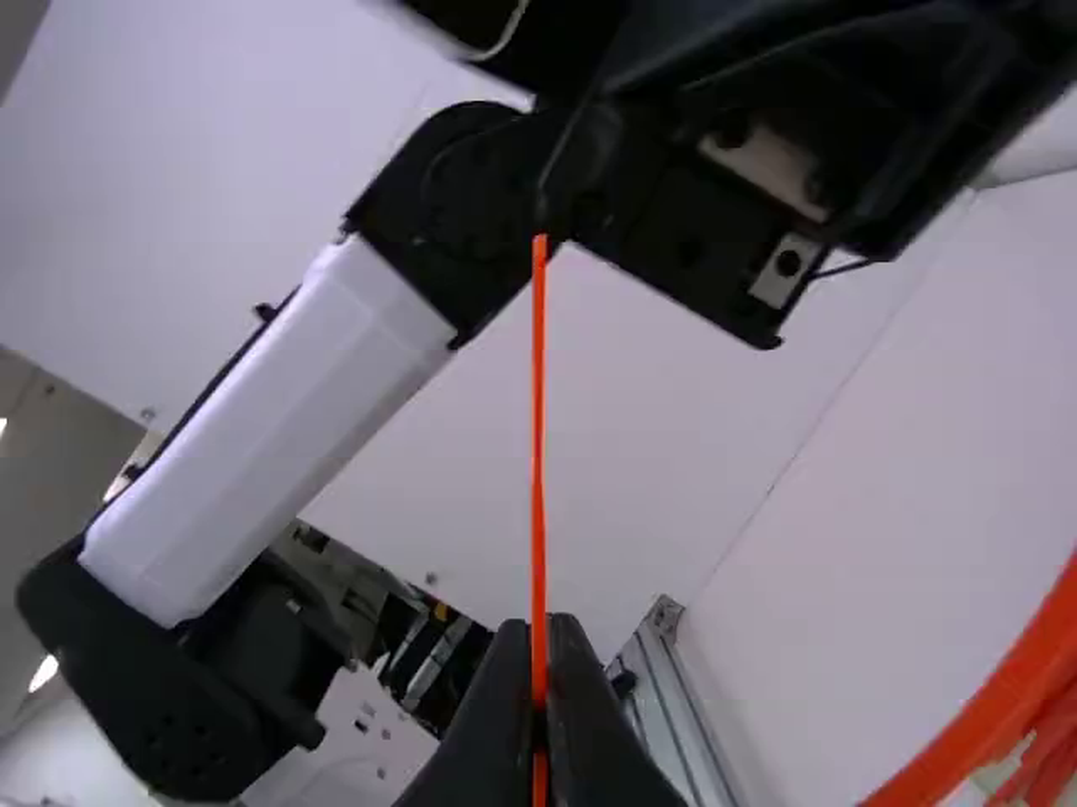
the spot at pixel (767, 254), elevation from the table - 35.8 cm.
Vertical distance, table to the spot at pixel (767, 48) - 39.0 cm.
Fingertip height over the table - 36.9 cm.
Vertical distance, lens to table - 40.1 cm.
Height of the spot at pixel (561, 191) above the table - 40.3 cm.
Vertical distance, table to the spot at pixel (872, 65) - 37.3 cm.
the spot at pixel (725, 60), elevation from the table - 39.3 cm.
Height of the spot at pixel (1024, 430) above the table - 0.0 cm.
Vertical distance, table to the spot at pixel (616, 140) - 40.0 cm.
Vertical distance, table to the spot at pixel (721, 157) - 38.2 cm.
